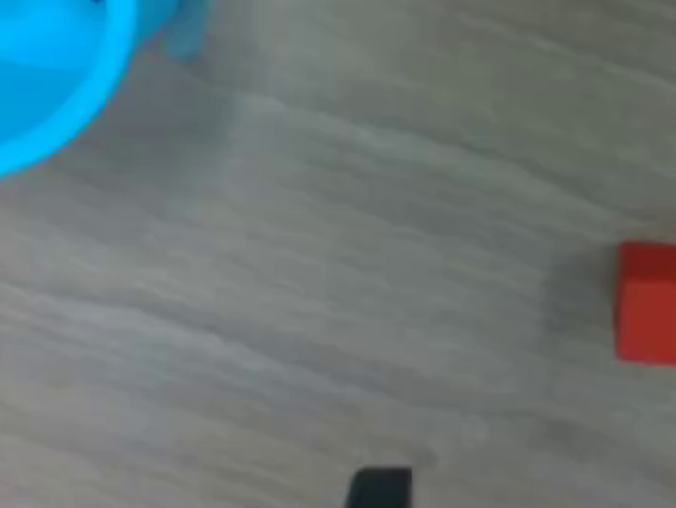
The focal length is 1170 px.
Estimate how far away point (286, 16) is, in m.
0.328
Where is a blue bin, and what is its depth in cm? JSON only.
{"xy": [8, 58], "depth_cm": 32.3}
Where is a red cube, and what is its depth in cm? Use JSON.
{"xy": [667, 288], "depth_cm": 31.8}
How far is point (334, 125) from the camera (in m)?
0.337
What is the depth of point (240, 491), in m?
0.374
